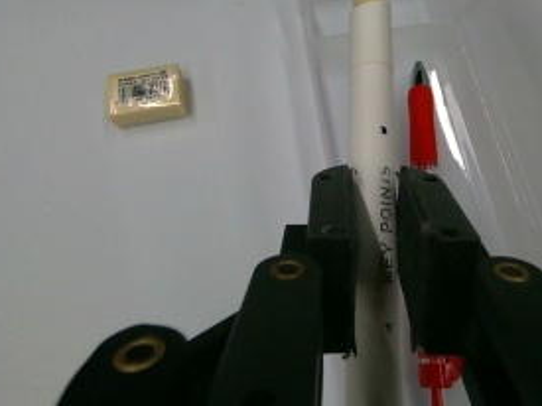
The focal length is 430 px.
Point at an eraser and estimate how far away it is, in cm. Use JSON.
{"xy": [146, 99], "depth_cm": 19.0}
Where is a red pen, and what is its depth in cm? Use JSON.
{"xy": [440, 367], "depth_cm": 15.0}
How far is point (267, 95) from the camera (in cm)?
20.7
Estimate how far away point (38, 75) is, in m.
0.210
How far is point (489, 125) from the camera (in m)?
0.201
